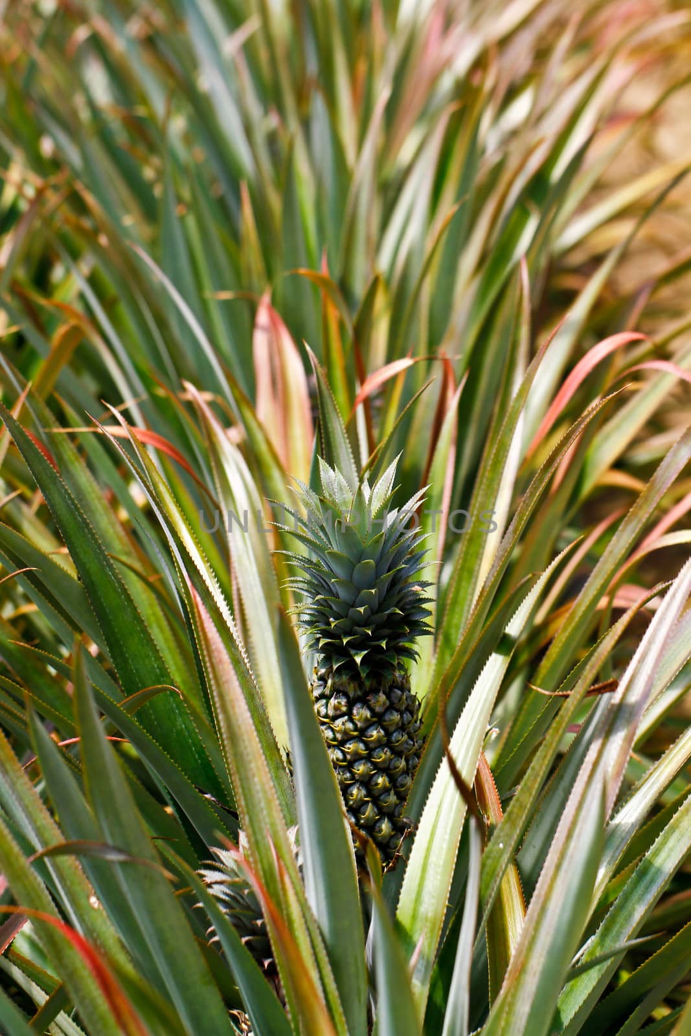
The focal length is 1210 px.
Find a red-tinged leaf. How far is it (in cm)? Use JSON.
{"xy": [283, 392], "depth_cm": 119.9}
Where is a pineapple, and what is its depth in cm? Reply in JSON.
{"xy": [364, 640], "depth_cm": 82.0}
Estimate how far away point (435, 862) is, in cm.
76.7
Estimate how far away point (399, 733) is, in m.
0.826
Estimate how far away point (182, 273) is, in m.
1.401
